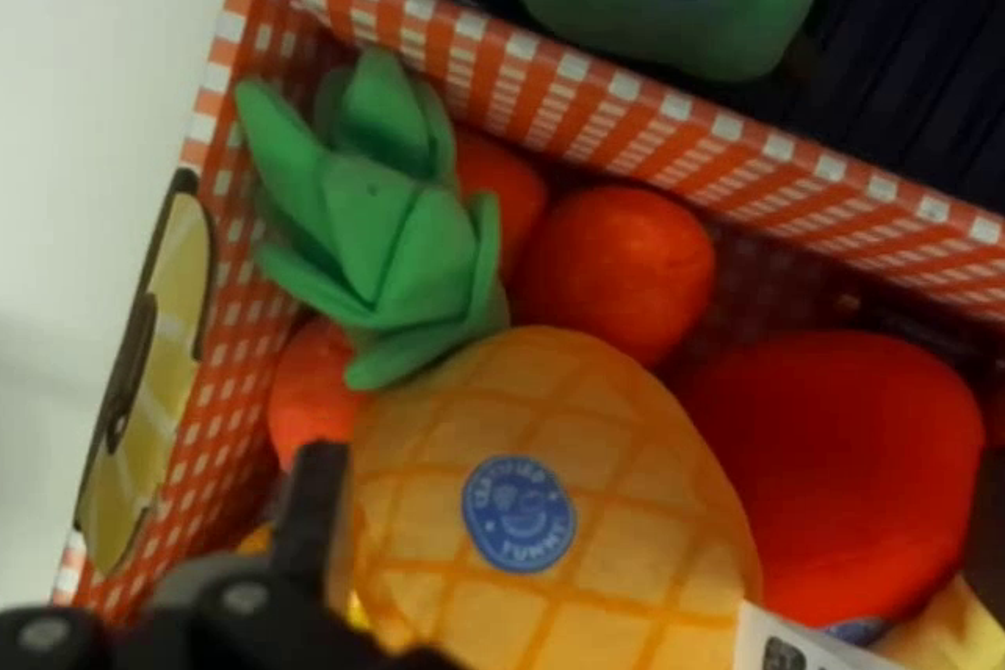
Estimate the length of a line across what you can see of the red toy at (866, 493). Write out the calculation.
True size: about 6.7 cm
Edge pixels: (801, 334), (914, 608)
Size in pixels = sqrt((914 - 801)^2 + (608 - 334)^2) = 296 px
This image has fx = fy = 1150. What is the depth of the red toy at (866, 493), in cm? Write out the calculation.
Distance = focal length * true size / size in pixels = 1150 * 6.7 / 296 = 26.0 cm
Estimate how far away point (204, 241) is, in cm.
21.6
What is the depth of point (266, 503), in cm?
35.1
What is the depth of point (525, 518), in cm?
21.4
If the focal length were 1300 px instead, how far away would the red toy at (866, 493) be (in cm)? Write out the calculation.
Distance = focal length * true size / size in pixels = 1300 * 6.7 / 296 = 29.4 cm
